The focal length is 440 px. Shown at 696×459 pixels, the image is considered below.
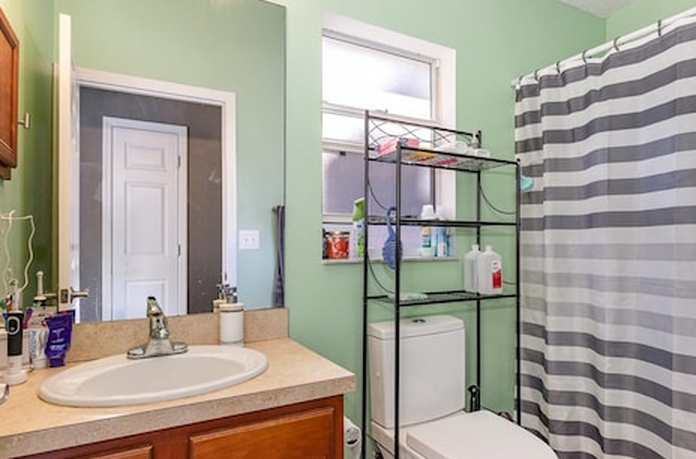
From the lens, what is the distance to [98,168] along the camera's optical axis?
4.70 feet

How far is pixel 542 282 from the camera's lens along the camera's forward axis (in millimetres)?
1945

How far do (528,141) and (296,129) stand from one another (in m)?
1.11

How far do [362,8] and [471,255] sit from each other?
1.12 meters

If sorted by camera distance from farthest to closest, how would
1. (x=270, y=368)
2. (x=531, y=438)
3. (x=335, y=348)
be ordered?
(x=335, y=348) → (x=531, y=438) → (x=270, y=368)

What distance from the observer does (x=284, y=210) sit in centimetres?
164

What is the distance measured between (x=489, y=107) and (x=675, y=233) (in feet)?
3.26

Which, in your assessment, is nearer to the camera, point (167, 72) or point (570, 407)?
point (167, 72)

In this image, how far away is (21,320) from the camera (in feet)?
3.77

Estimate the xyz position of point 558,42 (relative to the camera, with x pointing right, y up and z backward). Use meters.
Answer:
(1.14, 1.00, -2.28)

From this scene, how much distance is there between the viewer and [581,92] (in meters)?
1.79

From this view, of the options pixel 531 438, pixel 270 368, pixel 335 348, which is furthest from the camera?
pixel 335 348

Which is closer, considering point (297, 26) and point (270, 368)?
point (270, 368)

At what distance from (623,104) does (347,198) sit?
3.82ft

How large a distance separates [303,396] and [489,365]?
4.07 ft

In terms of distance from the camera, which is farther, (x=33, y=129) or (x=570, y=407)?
(x=570, y=407)

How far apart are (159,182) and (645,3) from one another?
2476mm

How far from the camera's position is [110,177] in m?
1.44

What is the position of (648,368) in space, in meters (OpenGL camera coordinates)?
(1.13, -0.52, -1.52)

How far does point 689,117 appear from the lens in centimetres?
141

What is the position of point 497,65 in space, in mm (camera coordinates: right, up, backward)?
(731, 797, -2100)

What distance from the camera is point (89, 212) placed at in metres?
1.42

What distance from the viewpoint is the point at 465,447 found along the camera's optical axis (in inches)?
55.7
